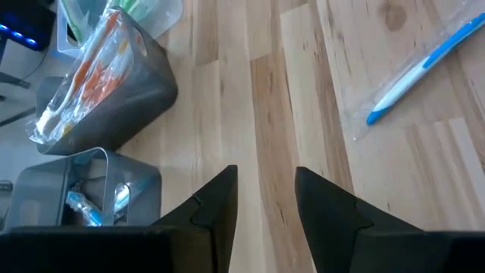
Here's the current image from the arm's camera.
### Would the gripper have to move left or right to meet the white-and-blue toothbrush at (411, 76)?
Right

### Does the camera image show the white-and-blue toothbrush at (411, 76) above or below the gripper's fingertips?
Above

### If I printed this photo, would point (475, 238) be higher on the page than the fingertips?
No

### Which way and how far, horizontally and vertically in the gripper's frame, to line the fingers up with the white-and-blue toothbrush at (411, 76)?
0.132 m right; 0.034 m up

